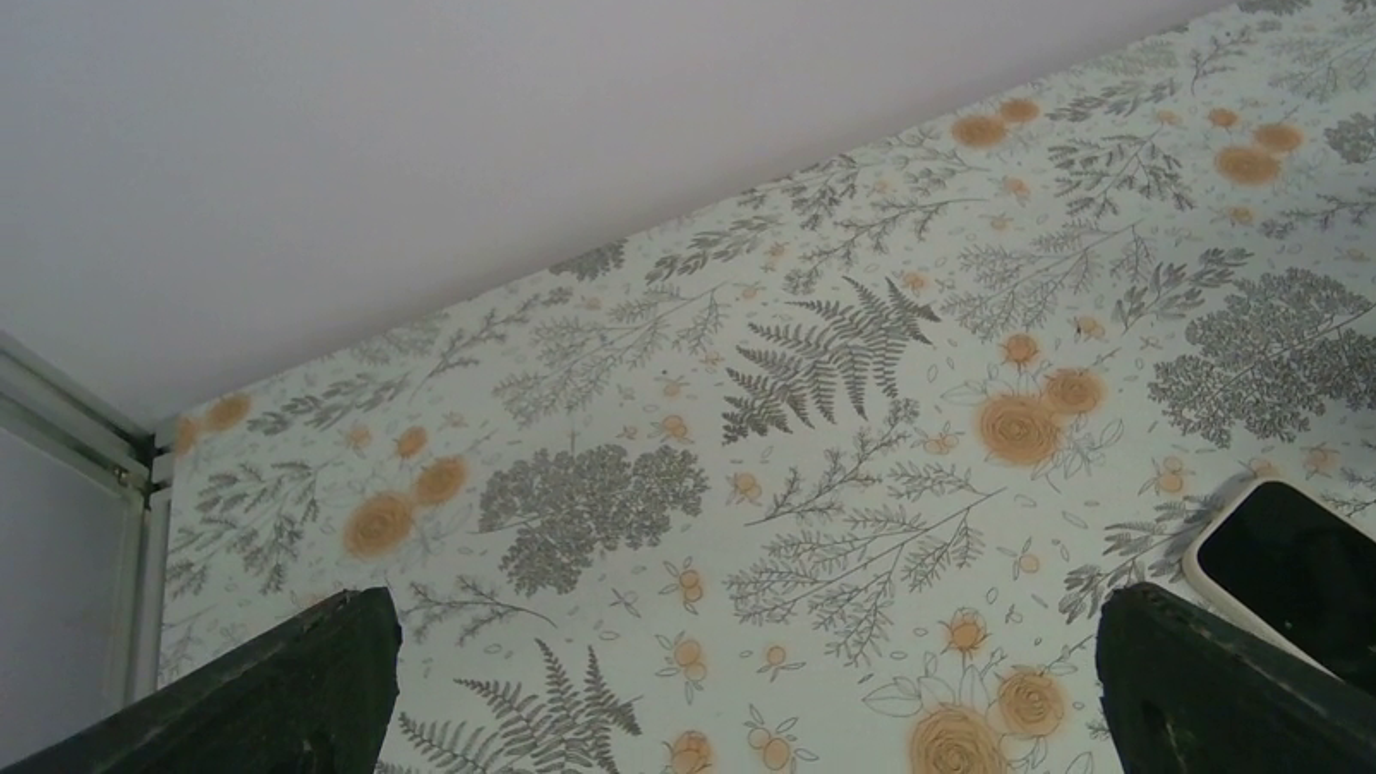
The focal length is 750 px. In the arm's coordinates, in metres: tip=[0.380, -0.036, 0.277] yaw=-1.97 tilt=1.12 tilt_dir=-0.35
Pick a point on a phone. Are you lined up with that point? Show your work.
Phone: pixel (1296, 575)
Spot straight below the gripper: below the image
Offset right in the image: about 0.222 m
Offset up in the image: about 0.100 m
Image right, in the arm's axes = (cos(yaw), sin(yaw)) = (cos(-1.97), sin(-1.97)) = (-0.389, -0.921)
Image up, in the arm's axes = (-sin(yaw), cos(yaw)) = (0.921, -0.389)
Move = offset right * image right + offset up * image up = 0.222 * (-0.389, -0.921) + 0.100 * (0.921, -0.389) = (0.006, -0.243) m
Target = tip + move = (0.380, -0.036) + (0.006, -0.243) = (0.386, -0.279) m
Length of the move = sqrt(0.006^2 + (-0.243)^2) = 0.243 m
Lined up (within 0.02 m)? 0.243 >= 0.02, so no
